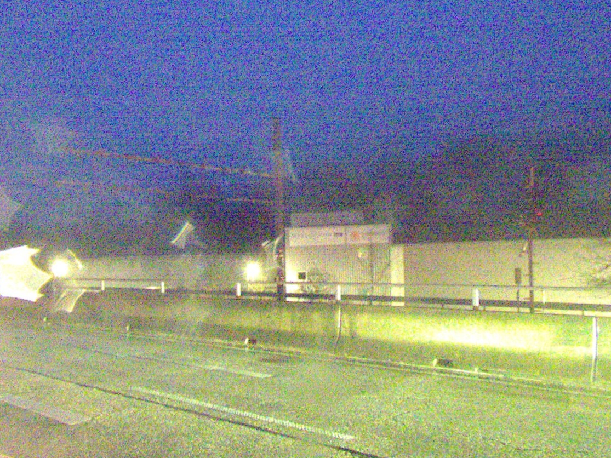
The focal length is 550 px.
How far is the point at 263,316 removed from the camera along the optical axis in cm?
990

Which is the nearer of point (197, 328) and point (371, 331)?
point (371, 331)

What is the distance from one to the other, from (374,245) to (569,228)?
1507 cm

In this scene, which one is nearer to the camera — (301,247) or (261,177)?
(261,177)

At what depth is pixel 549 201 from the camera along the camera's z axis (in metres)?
14.9

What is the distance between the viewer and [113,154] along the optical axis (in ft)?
67.8

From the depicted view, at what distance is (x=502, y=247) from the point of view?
44.7 m

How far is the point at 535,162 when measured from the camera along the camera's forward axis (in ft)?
49.1

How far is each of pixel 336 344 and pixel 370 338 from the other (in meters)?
0.57

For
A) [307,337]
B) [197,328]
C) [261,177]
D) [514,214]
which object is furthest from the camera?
[261,177]

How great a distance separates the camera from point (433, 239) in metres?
44.7

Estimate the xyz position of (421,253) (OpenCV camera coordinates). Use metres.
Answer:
(8.91, 1.91, 44.63)

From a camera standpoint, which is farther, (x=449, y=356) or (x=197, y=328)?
(x=197, y=328)

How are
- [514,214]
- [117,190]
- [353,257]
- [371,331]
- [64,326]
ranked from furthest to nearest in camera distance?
[353,257]
[117,190]
[514,214]
[64,326]
[371,331]

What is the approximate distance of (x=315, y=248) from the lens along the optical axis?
51442 mm

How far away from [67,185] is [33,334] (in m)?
8.74

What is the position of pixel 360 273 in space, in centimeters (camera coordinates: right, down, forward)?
(489, 400, 5137)

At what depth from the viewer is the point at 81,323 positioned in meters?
12.8

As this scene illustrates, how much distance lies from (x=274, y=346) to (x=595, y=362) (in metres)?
4.68

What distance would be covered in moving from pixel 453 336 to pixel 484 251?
38.4 m

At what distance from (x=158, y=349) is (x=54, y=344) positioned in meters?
2.33

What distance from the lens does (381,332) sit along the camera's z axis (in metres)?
8.67

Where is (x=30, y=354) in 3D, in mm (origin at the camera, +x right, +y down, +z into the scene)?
(-4851, 2145, 9020)
